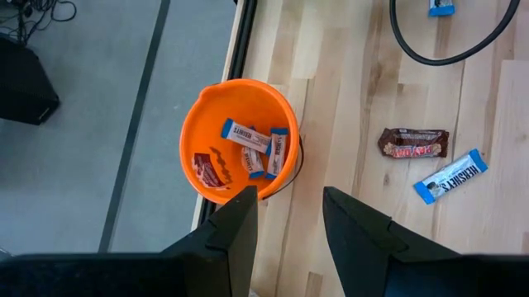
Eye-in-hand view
Is the gripper lined up with the orange basket at [243, 100] to within 3 centimetres? Answer in JSON. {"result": false}
Forward distance along the gripper's pointing direction, fingertips to the orange basket at [243, 100] (centimetres)? Answer in JSON. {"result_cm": 30.4}
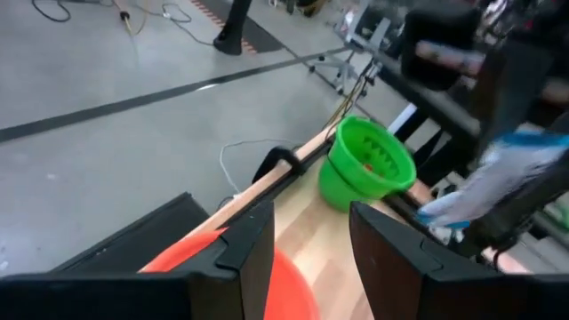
Forward distance along the gripper's pointing direction, fingertips to the green basket at [352, 179] (centimetres)? Answer in JSON. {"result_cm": 35.4}
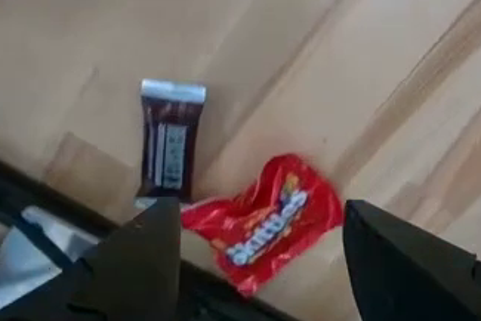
Forward distance along the gripper's pointing direction, fingertips to the red candy at [261, 227] (centimetres)? Answer in JSON. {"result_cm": 12.6}
